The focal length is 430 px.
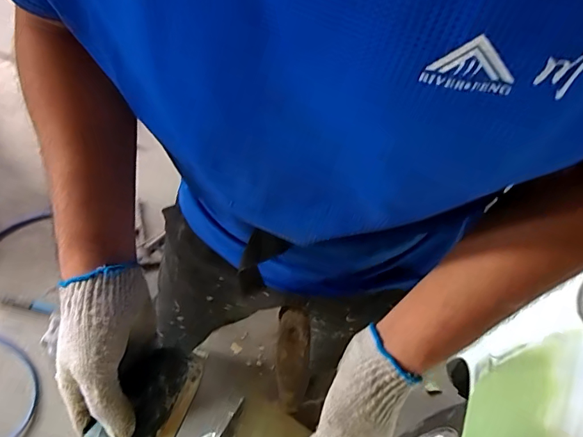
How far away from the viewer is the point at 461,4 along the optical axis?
0.163 m

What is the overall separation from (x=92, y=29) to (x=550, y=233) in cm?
33.2

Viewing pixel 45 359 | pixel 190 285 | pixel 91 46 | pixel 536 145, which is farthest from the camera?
pixel 45 359

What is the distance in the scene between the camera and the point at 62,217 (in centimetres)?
32.1

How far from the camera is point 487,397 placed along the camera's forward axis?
66.7 centimetres

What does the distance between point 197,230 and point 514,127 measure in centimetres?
39.0

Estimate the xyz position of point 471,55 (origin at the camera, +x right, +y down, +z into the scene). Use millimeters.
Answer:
(70, -63, 177)

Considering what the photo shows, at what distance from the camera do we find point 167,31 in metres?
0.215

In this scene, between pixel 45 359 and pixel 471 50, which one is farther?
pixel 45 359

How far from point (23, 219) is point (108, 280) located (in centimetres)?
120.7

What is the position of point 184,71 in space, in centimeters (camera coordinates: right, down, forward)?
(-5.9, -7.9, 23.6)

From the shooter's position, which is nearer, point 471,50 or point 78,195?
point 471,50

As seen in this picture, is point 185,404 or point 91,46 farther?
point 185,404

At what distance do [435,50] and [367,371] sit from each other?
0.227m

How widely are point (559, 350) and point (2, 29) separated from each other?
2.022m

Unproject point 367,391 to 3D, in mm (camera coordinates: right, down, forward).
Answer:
(54, 126, 311)

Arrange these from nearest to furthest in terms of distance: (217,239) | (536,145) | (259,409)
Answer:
(536,145)
(259,409)
(217,239)

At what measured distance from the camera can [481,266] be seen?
1.073 feet

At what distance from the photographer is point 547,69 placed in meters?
0.181

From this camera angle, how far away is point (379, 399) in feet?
1.022

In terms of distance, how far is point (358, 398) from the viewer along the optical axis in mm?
310

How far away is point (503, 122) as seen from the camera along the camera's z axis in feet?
0.680

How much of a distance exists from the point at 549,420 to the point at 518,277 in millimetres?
362
